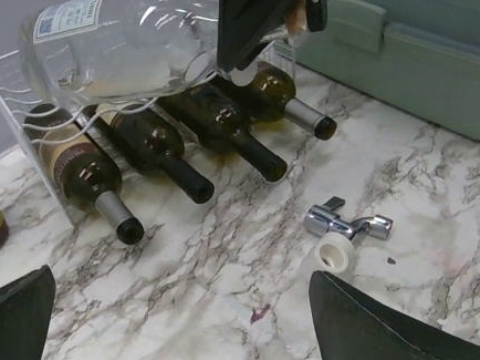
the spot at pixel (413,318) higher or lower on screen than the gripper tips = Lower.
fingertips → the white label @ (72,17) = 29.4 cm.
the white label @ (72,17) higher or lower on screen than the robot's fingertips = Higher.
